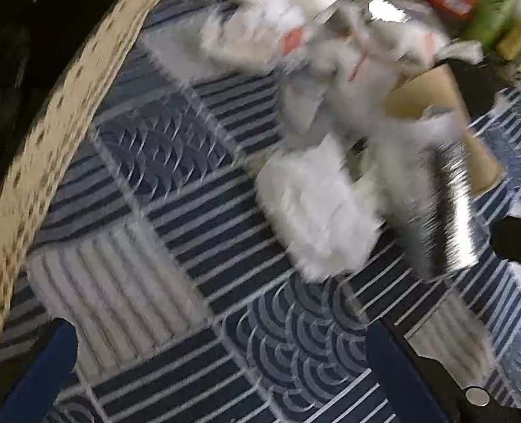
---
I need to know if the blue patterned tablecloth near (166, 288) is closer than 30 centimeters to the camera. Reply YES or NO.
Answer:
YES
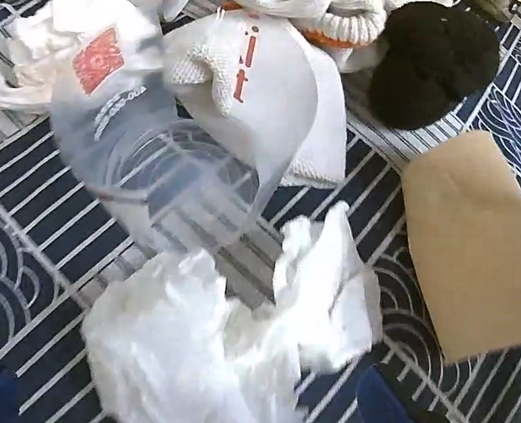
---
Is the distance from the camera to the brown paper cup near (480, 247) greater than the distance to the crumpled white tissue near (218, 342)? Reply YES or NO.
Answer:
YES
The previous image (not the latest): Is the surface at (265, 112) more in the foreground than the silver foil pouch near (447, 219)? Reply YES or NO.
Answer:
NO
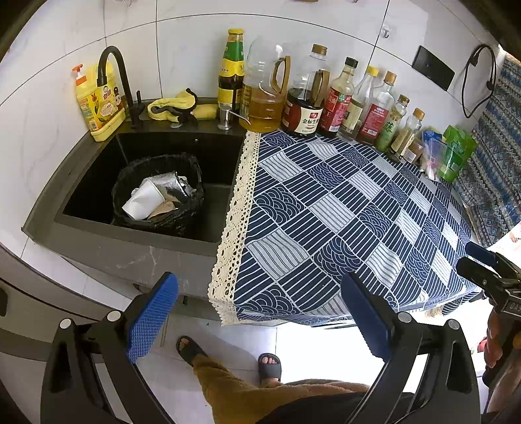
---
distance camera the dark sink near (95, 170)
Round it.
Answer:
Approximately 41 centimeters.
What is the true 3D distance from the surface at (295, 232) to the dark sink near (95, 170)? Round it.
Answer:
roughly 53 centimeters
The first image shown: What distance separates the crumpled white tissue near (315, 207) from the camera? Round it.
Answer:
Approximately 18 centimeters.
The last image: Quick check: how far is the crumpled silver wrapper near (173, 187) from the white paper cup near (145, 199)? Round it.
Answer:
Somewhere around 7 centimeters.
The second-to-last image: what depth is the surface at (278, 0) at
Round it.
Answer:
About 15 centimeters from the camera.
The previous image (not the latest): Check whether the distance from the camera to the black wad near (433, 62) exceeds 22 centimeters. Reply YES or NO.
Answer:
NO
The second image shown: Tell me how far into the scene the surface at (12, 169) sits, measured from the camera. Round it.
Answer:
It's about 16 centimeters away.
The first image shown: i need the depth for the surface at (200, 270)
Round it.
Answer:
Depth: 19 centimeters.
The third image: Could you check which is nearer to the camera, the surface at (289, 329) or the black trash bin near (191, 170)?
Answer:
The black trash bin near (191, 170) is closer to the camera.
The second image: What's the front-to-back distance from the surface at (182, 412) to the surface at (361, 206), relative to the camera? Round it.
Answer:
Depth difference is 9 centimeters.
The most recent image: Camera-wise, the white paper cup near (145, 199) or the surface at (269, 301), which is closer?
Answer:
Closer: the surface at (269, 301)
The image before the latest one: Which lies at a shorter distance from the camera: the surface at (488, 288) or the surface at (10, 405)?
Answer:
That's the surface at (10, 405).
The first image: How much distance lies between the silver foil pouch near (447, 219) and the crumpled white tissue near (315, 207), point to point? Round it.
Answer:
Around 8 centimeters, point to point.
